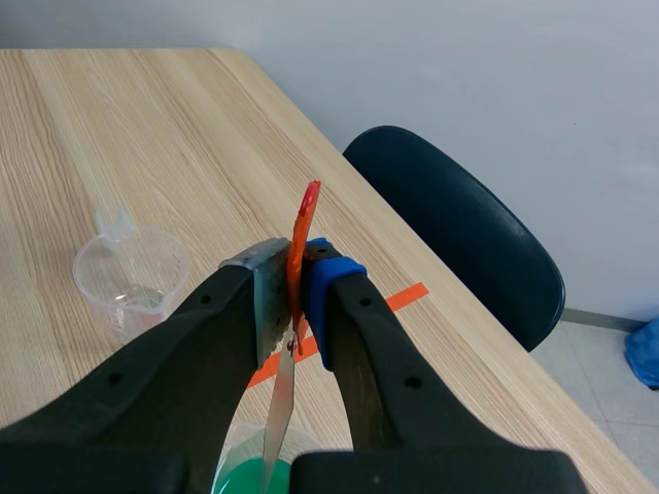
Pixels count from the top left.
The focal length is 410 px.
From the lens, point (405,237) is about 61.4 centimetres away.
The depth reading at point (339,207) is 61.6 centimetres.
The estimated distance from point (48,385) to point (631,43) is 115.9 centimetres.
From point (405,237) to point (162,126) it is 41.3 centimetres.
